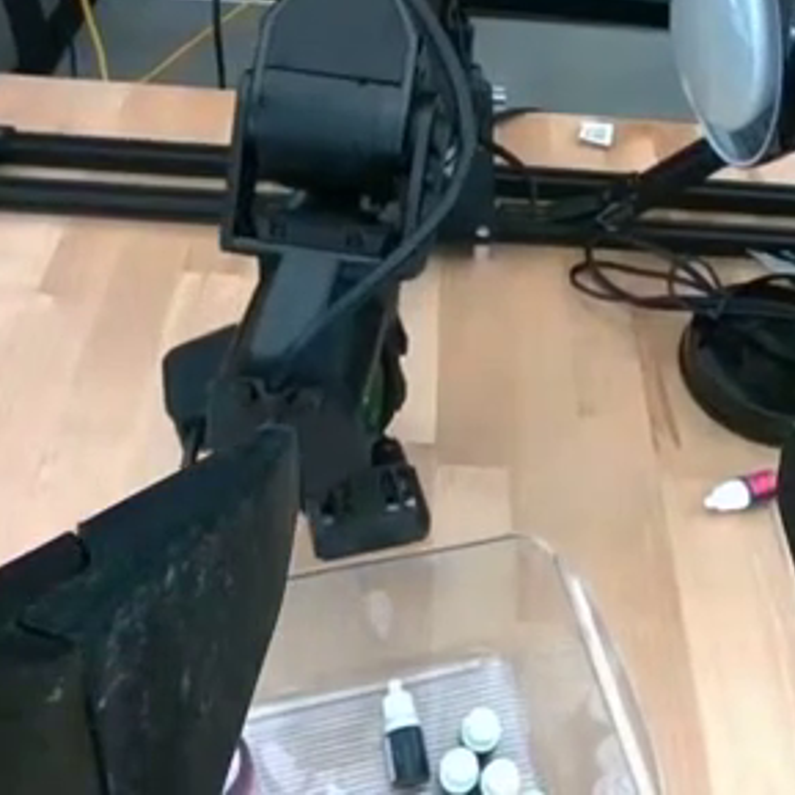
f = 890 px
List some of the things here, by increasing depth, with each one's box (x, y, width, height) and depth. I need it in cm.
- white bottle cap: [459, 707, 44, 47], 42.2 cm
- white bottle cap: [382, 679, 39, 55], 44.7 cm
- clear plastic bin: [245, 536, 415, 259], 49.0 cm
- white bottle cap: [704, 479, 50, 33], 55.2 cm

